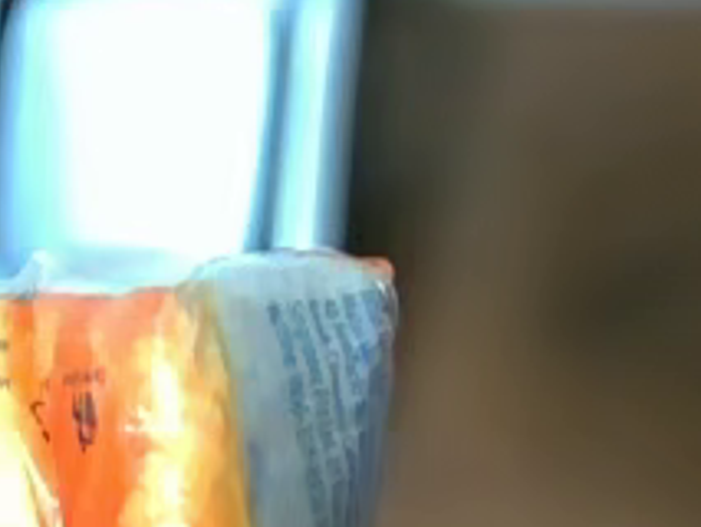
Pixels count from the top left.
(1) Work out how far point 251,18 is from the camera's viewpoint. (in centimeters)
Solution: Roughly 23 cm.
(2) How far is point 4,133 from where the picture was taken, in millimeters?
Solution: Roughly 232 mm.
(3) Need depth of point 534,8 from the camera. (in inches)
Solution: Roughly 13 in.
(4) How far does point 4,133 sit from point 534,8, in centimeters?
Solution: Roughly 16 cm.
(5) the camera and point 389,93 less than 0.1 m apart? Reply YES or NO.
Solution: NO.
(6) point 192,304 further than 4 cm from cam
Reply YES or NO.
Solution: YES.
